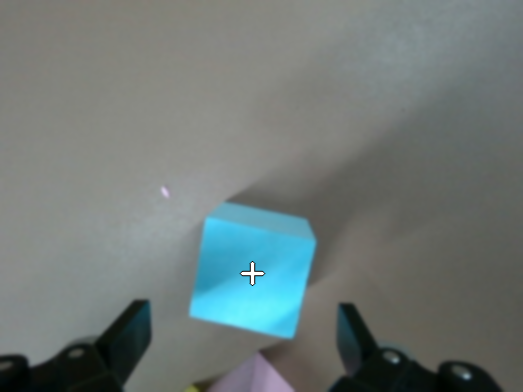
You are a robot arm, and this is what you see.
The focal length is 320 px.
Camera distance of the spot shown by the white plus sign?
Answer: The range from the camera to the spot shown by the white plus sign is 173 mm.
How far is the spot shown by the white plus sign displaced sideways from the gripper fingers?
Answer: Measured left/right from the fingertips, the spot shown by the white plus sign sits 4 mm to the right.
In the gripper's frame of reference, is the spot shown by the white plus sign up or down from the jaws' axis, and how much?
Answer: In the eye-in-hand camera, the up/down gap between the gripper's aim and the spot shown by the white plus sign is 21 mm up.
